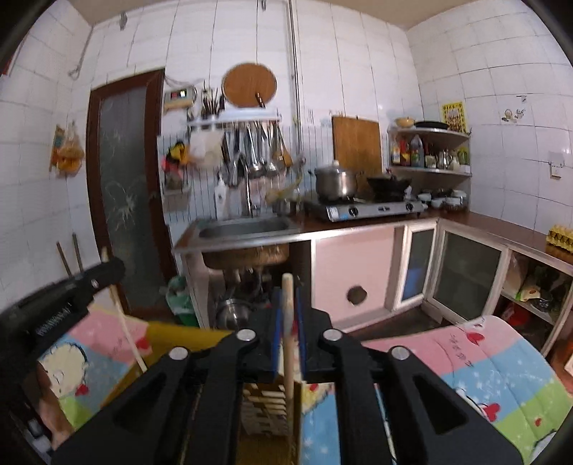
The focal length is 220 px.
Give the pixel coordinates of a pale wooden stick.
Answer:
(287,322)

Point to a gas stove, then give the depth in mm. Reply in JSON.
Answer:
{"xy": [369, 209], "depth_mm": 1114}

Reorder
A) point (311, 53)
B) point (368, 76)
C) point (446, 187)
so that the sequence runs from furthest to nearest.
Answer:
point (446, 187)
point (368, 76)
point (311, 53)

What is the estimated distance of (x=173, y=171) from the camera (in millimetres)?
1131

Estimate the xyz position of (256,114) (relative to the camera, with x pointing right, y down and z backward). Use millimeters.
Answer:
(-200, -769, -1253)

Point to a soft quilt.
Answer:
(484,376)

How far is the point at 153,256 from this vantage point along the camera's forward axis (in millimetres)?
1364

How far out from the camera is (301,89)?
131.6 centimetres

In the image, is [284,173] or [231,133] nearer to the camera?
[231,133]

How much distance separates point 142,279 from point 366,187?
5.823ft

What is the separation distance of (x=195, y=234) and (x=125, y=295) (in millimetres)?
1021

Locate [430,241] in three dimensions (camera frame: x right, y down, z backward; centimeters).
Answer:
(93.8, 4.7, -123.3)

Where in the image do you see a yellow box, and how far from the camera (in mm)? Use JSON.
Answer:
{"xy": [272, 404], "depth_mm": 140}

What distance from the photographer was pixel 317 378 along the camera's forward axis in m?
0.066

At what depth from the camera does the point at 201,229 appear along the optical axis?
111.0 centimetres

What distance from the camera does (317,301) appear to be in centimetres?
116.7

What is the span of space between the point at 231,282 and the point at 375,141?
5.070ft

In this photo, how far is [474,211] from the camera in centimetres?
132.0

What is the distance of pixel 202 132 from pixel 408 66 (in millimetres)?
2066

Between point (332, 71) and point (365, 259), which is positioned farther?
point (332, 71)

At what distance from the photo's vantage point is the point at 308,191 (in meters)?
1.490

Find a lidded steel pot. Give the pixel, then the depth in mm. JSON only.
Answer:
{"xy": [335, 181], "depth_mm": 1153}
